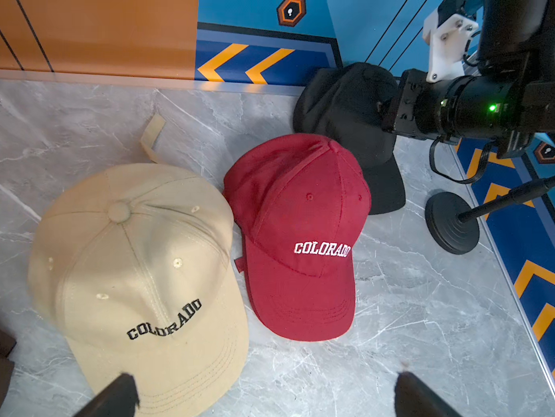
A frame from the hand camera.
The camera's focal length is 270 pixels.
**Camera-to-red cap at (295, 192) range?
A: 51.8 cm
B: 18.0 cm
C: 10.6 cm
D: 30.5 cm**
D

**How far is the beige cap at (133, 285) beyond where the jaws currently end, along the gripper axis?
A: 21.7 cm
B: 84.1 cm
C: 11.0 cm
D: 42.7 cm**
C

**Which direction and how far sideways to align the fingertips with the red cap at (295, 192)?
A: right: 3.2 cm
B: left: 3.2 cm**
A

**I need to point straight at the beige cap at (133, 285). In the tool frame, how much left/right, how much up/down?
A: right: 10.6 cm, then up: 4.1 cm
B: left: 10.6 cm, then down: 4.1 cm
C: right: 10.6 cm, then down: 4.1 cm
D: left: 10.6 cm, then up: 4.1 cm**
B

